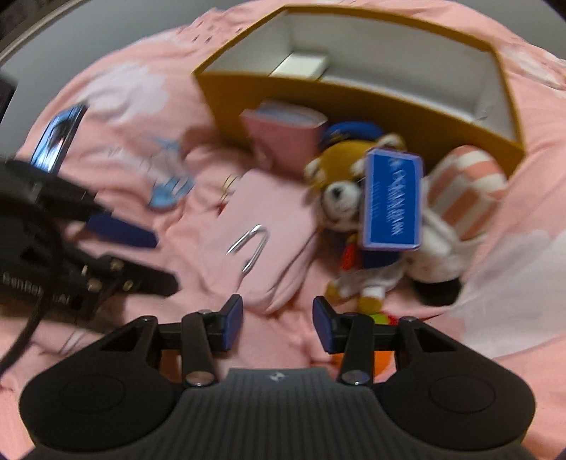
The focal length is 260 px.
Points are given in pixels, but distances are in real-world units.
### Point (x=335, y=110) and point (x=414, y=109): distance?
roughly 60 mm

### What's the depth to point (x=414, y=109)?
roughly 145 mm

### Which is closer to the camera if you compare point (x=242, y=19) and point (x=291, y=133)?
point (x=291, y=133)

